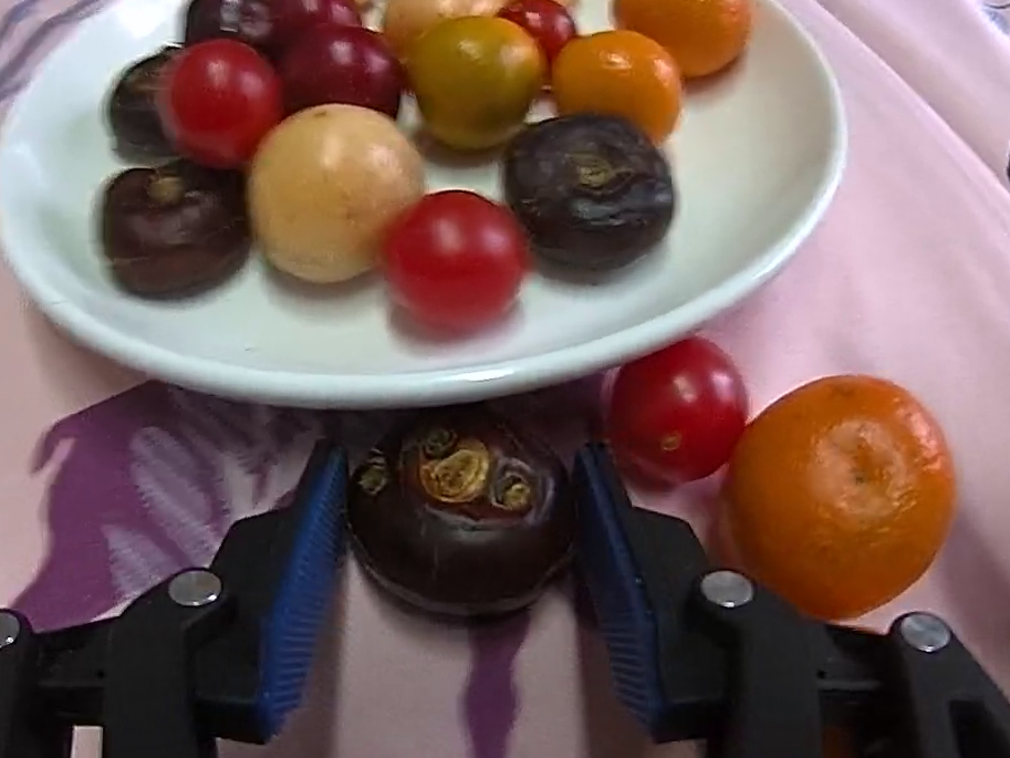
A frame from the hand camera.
Operator: For an observer opposite the camera and looking at it, does the small orange @ 686,0 appear to the right of the red tomato @ 458,250?
Robot: No.
Operator: Would a right-to-left scan of this photo reach the red tomato @ 458,250 before the small orange @ 686,0?
Robot: No.
Operator: If the hand sits mid-frame, which side of it, left or right, has more room to spare because of the white plate @ 753,151?
Robot: Left.
Operator: Sorting the small orange @ 686,0 and the red tomato @ 458,250 by pixel row counted from the top, largest first, which ends up first in the list: the small orange @ 686,0 or the red tomato @ 458,250?
Robot: The red tomato.
